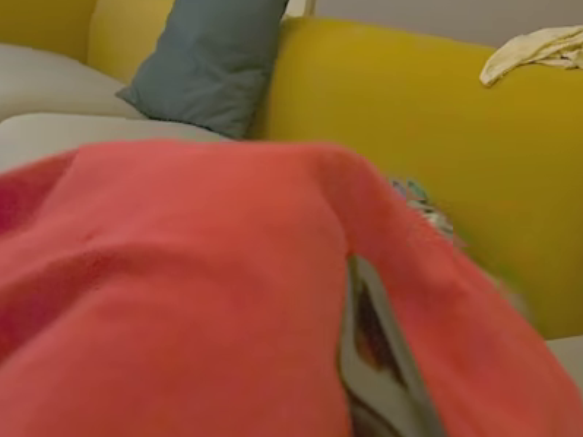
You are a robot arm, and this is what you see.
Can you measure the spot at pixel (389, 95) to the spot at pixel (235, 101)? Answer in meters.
Roughly 0.44 metres.
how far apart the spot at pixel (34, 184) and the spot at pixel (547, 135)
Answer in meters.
Roughly 1.05 metres.
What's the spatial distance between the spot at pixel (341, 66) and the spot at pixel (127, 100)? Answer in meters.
Roughly 0.66 metres.
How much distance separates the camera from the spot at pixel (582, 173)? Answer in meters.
Roughly 1.02 metres.
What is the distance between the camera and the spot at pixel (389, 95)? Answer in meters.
Roughly 1.35 metres.
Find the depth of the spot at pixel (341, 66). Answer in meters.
Roughly 1.48 metres.
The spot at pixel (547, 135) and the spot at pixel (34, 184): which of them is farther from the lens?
The spot at pixel (547, 135).
